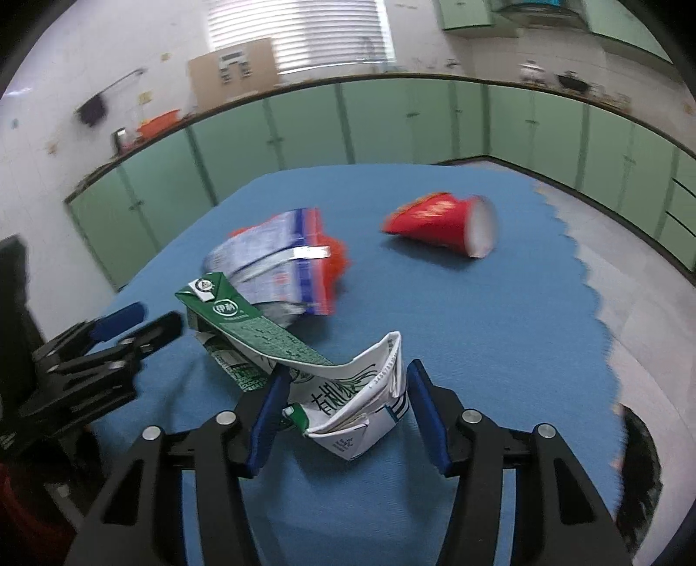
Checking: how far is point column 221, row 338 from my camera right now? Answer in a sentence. I'd say 12.9 cm.
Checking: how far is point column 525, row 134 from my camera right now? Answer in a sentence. I'd say 147.1 cm.
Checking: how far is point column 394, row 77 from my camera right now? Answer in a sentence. I'd say 126.2 cm.
